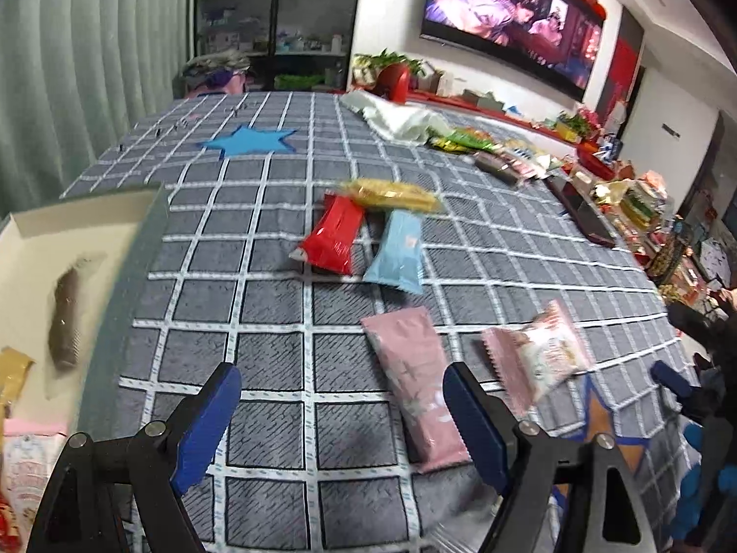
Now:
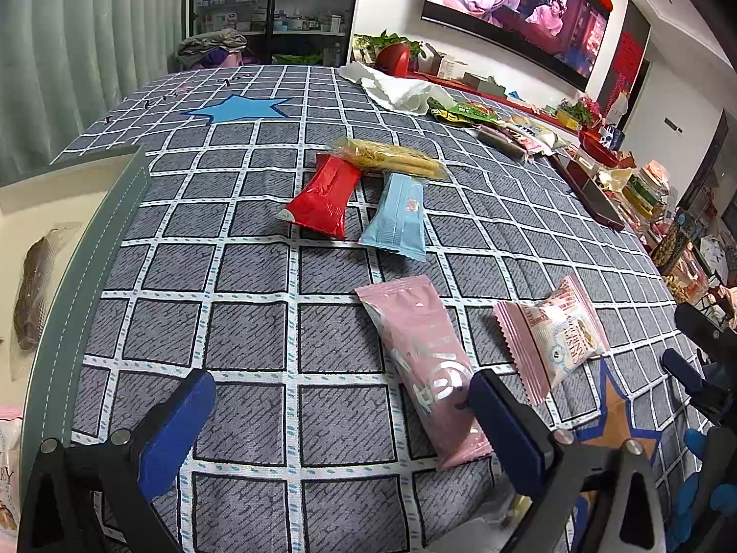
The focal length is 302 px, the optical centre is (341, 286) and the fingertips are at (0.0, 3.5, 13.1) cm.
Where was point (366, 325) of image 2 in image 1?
[371, 351]
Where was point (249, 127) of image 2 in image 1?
[259, 162]
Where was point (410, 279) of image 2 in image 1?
[408, 310]
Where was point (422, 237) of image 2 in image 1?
[419, 272]
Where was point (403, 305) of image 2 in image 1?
[401, 333]
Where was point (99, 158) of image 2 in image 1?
[119, 192]
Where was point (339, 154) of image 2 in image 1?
[344, 193]
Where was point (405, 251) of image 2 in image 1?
[404, 285]
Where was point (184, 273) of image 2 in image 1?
[211, 306]
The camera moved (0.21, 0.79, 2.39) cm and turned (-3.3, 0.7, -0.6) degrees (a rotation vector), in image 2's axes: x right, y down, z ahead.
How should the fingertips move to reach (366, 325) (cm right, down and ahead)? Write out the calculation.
Same point in image 1: (371, 351)
Lens distortion: small
With the camera's turn undone = (371, 351) rotated by (3.3, -0.7, 0.6) degrees = (366, 333)
Shift in y = 333 - 325 = 8 px, too small to triangulate
Depth by eye: about 13.6 cm
Right of the camera = (x - centre x) * depth / focal length = (366 - 341) * 13.6 / 302 = 1.1 cm
Down from the camera = (y - centre y) * depth / focal length = (325 - 286) * 13.6 / 302 = 1.8 cm
From the fingertips = (right, down, depth) - fingertips = (1.1, 1.8, 13.6) - (0.0, 3.5, 13.1) = (1.1, -1.7, 0.5) cm
Between the fingers? maybe
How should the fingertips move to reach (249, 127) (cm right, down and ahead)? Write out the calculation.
Same point in image 1: (259, 162)
Lens distortion: too large to triangulate
Depth by eye: about 24.2 cm
Right of the camera: about -8.5 cm
Down from the camera: about -14.7 cm
From the fingertips = (right, down, depth) - fingertips = (-8.5, -14.7, 24.2) - (0.0, 3.5, 13.1) = (-8.5, -18.2, 11.1) cm
Between the fingers? no
